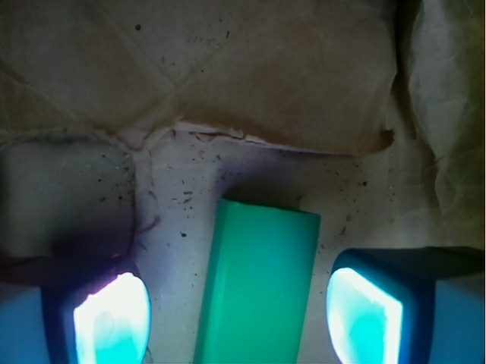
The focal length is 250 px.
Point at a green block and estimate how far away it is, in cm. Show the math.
Location: (262, 257)
Endpoints: (207, 280), (307, 296)
Span in the image = sqrt((307 - 207)^2 + (296 - 280)^2) = 101 px
True span: about 2.9 cm
Distance from the camera = focal length * true span / span in the image = 250 * 2.9 / 101 = 7.2 cm
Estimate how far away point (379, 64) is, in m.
0.080
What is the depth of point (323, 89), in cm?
7.5
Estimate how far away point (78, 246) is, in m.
0.072
